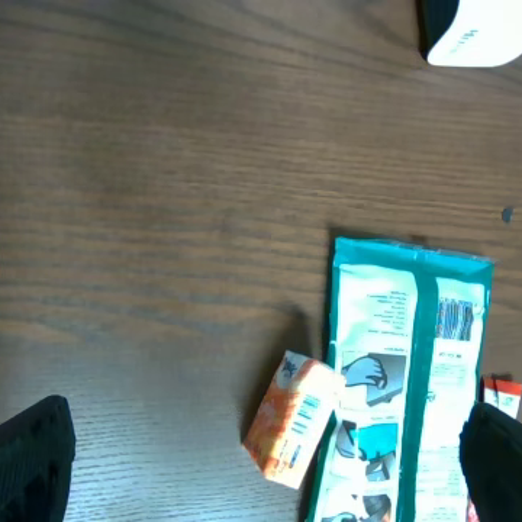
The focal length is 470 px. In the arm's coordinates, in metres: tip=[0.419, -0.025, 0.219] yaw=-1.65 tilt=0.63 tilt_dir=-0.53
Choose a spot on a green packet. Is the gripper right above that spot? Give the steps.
Green packet: pixel (411, 290)
Where the gripper would land: (167, 345)
Offset right in the picture ≈ 0.169 m
Offset up in the picture ≈ 0.040 m
Picture right, in the arm's axes = (cos(yaw), sin(yaw)) = (cos(-1.65), sin(-1.65)) = (-0.079, -0.997)
Picture up, in the arm's axes = (-sin(yaw), cos(yaw)) = (0.997, -0.079)
Move = offset right * picture right + offset up * picture up = 0.169 * (-0.079, -0.997) + 0.040 * (0.997, -0.079) = (0.027, -0.172) m
Target = tip + move = (0.419, -0.025) + (0.027, -0.172) = (0.446, -0.197) m
Length of the move = sqrt(0.027^2 + (-0.172)^2) = 0.174 m
Lined up (within 0.02 m)? 0.174 >= 0.02, so no
